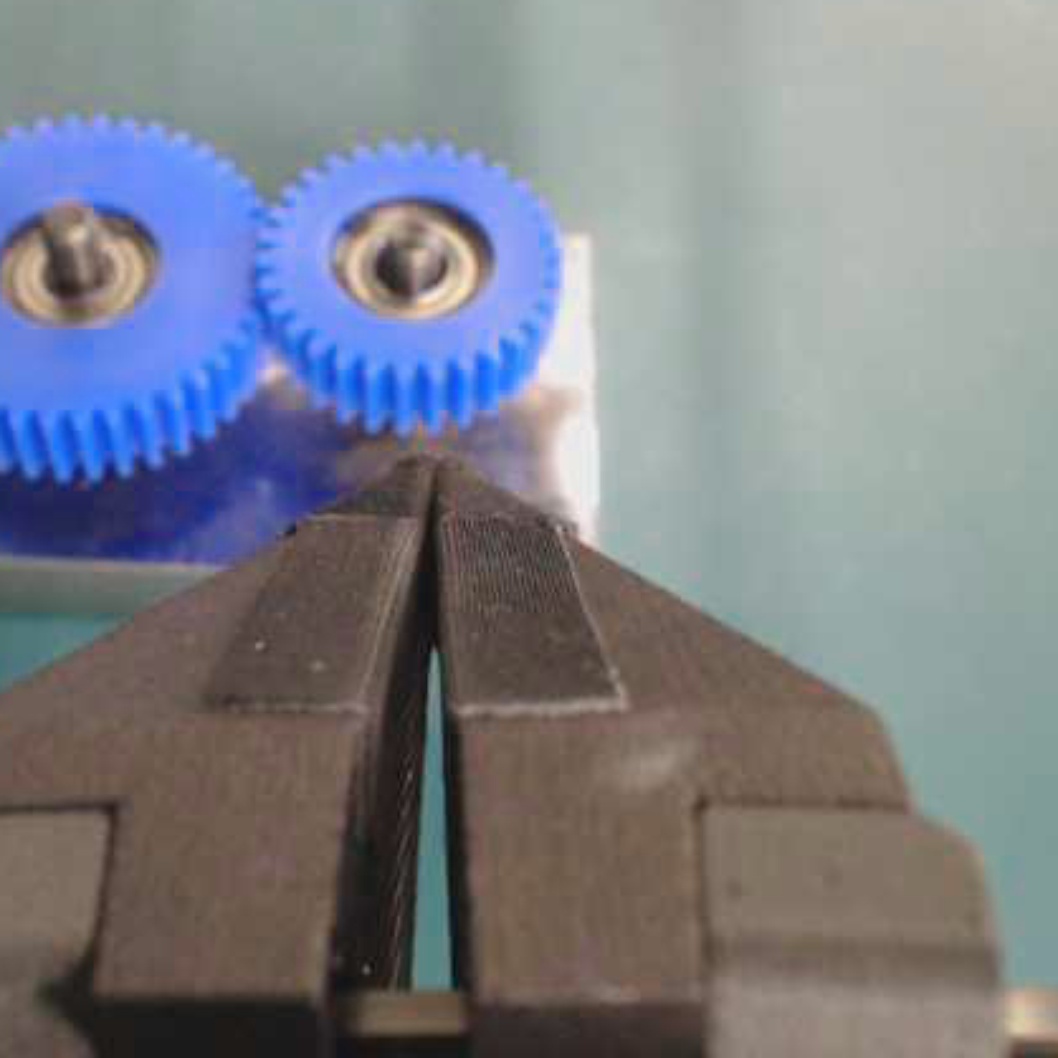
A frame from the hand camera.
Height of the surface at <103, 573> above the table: 16 millimeters
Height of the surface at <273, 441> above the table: 19 millimeters
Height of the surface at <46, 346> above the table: 61 millimeters
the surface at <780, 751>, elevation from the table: 254 millimeters
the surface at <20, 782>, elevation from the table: 252 millimeters
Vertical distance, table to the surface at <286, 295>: 69 millimeters
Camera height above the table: 320 millimeters
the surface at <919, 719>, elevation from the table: 0 millimeters
